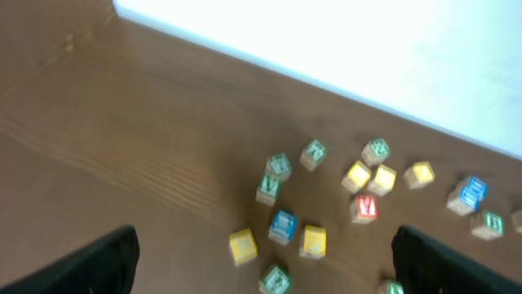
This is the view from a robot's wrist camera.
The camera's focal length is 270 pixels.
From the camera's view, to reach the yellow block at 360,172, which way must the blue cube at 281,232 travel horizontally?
Right
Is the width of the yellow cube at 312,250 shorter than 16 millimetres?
No
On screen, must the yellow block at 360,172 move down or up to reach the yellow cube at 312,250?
Down
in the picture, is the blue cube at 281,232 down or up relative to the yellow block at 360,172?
Down
